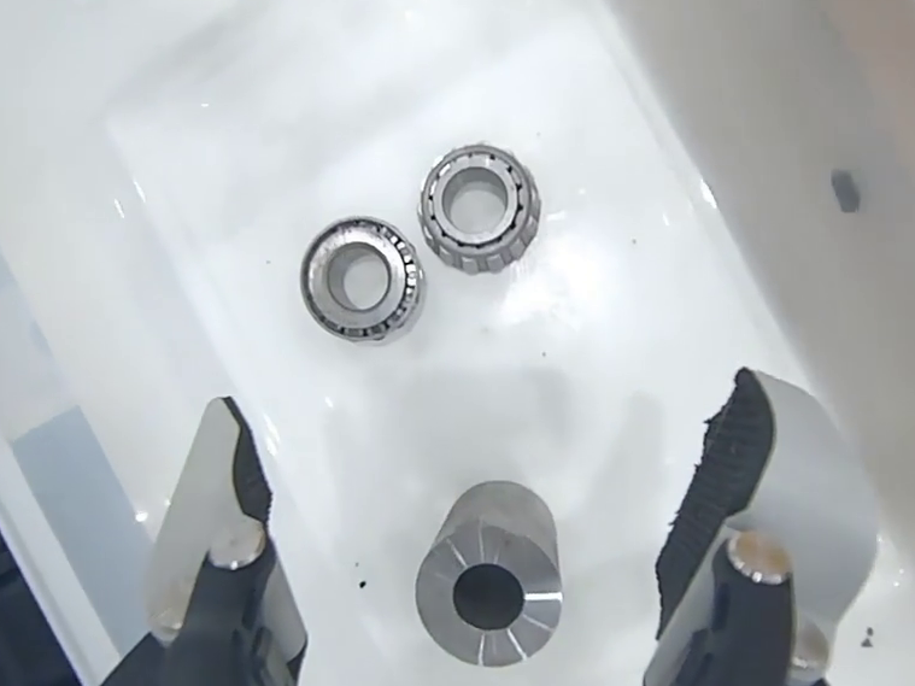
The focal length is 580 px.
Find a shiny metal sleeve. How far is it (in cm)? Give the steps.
Location: (493, 576)
Opposite edges: (418, 573), (559, 573)
Span in pixels = 559 - 418 = 141 px
Real span ~ 3.6 cm
Distance = focal length * real span / span in pixels = 580 * 3.6 / 141 = 14.8 cm
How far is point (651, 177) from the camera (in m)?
0.18
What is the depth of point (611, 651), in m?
0.19
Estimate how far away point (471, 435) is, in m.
0.19
